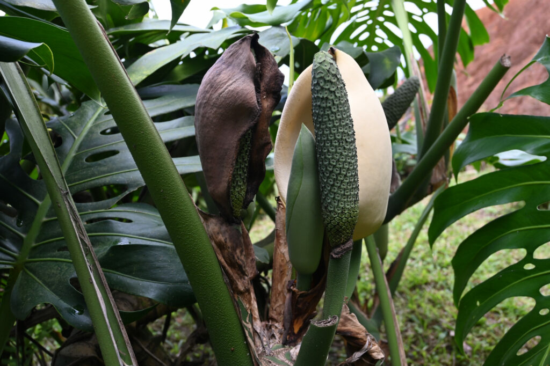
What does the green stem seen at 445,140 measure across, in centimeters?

2.5 centimeters wide.

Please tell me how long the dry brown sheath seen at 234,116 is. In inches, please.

8.6 inches or so.

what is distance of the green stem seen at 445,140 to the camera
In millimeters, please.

1070 millimeters, roughly.

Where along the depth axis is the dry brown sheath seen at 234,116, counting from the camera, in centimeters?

I'd estimate 70.6 centimeters.

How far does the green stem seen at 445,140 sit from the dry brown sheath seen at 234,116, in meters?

About 0.501 meters apart.

